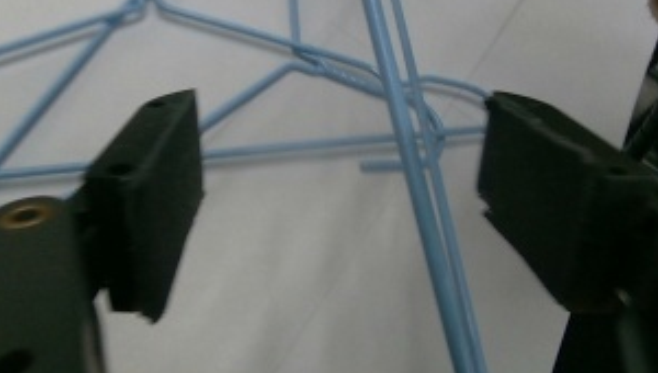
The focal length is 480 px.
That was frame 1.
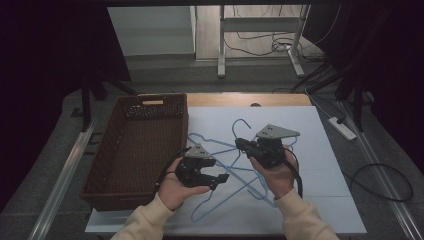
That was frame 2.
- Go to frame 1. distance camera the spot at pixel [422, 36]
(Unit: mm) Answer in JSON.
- {"result_mm": 315}
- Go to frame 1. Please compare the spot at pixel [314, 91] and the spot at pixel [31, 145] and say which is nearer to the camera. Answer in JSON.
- {"result": "spot at pixel [31, 145]"}
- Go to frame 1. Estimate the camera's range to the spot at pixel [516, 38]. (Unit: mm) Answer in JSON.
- {"result_mm": 339}
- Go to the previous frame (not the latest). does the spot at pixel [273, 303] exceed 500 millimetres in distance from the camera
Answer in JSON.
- {"result": false}
